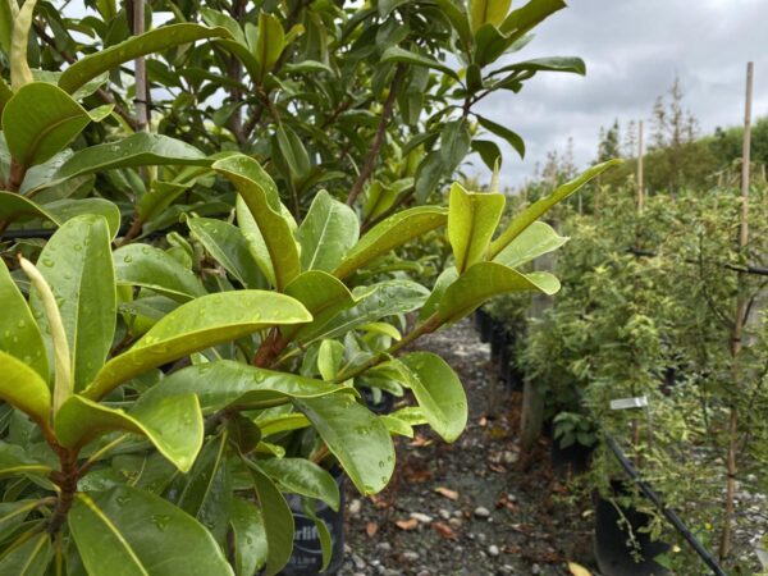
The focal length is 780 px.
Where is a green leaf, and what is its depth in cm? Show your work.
Pixel: (199, 332)
Opposite edges: (83, 393), (291, 298)
Span in pixels = sqrt((291 - 83)**2 + (393 - 298)**2) = 229 px
Real span ~ 14.9 cm
Distance = focal length * real span / span in pixels = 780 * 14.9 / 229 = 50.8 cm
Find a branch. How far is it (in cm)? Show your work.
Pixel: (378, 137)
Opposite edges: (351, 205), (403, 65)
Span in pixels = sqrt((403 - 351)**2 + (205 - 65)**2) = 149 px
Real span ~ 19.5 cm
Distance = focal length * real span / span in pixels = 780 * 19.5 / 149 = 102.1 cm
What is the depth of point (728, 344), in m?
1.393
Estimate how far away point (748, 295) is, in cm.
135.0
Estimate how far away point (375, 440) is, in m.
0.588
